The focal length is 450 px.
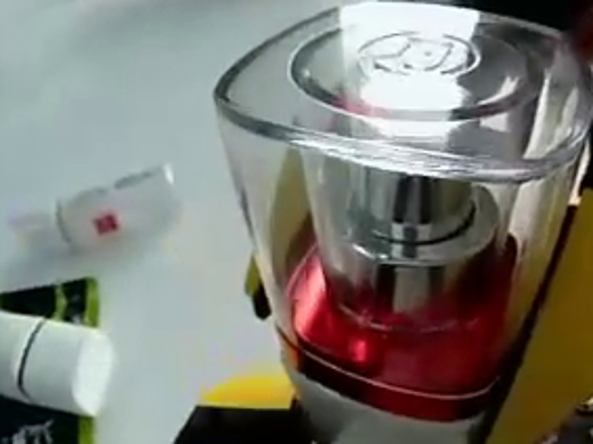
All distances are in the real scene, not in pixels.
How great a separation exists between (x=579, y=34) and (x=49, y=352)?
23.2cm

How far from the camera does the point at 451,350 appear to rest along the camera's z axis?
59mm

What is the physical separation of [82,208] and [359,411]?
24.4cm

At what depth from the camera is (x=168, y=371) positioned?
204mm

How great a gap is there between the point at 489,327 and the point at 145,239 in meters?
0.249

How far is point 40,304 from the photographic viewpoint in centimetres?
23.4

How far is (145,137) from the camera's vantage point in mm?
373

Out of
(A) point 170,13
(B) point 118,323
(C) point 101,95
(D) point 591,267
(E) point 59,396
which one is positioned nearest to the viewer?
(D) point 591,267

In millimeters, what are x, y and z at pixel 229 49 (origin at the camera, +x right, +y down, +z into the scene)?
(-89, -209, 518)

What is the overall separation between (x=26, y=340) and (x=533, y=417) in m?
0.209

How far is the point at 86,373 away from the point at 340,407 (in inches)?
6.03

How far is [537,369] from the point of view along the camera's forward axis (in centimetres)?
6.1

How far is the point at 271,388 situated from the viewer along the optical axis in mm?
102

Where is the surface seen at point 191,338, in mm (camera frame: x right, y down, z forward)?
(-55, 59, 218)

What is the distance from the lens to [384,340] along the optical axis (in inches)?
2.41

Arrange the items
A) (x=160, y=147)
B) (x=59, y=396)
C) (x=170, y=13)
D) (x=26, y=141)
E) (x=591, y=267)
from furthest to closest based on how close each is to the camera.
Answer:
1. (x=170, y=13)
2. (x=26, y=141)
3. (x=160, y=147)
4. (x=59, y=396)
5. (x=591, y=267)

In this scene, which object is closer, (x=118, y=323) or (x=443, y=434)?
(x=443, y=434)

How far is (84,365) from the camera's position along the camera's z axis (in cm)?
17.7

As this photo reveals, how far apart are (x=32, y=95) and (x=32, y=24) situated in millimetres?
529

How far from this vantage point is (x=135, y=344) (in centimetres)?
21.7

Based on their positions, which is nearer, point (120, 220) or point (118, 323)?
point (118, 323)

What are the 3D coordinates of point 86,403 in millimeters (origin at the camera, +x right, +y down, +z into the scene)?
(-96, 81, 171)

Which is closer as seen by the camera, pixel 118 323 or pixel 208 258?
pixel 118 323
